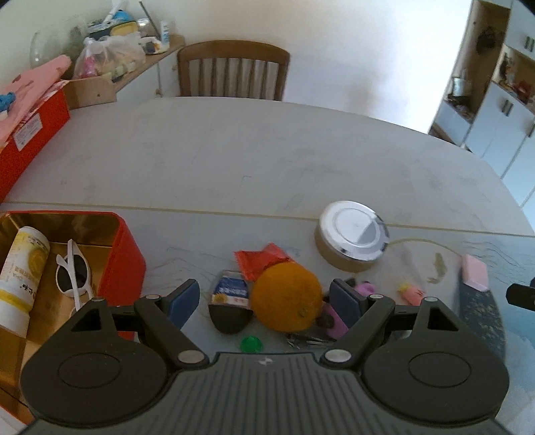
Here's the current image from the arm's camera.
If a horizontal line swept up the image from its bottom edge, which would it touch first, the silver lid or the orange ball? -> The orange ball
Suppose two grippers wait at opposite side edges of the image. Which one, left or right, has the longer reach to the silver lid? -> Left
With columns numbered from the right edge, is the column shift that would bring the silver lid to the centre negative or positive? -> Positive
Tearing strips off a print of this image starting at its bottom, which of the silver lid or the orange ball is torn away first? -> The orange ball
